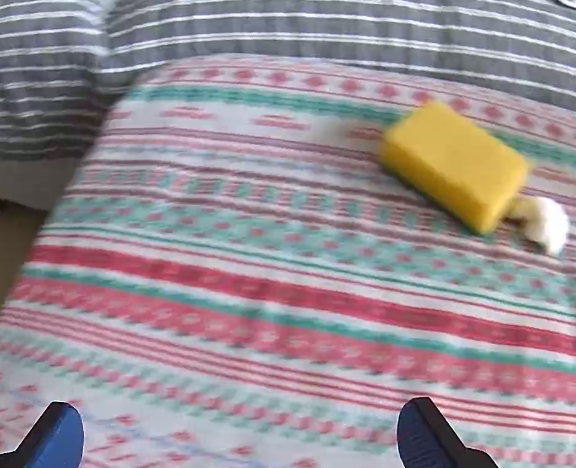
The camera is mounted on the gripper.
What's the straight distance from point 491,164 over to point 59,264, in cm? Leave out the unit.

28.1

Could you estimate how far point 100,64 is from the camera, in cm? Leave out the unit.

39.2

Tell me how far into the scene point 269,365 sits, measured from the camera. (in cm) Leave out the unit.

21.0

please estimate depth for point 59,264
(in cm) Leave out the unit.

24.6

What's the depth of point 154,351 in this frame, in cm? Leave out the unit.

21.3

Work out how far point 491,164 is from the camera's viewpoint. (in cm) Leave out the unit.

25.6

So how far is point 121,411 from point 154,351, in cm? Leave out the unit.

3.7

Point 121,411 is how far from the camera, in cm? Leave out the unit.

19.1

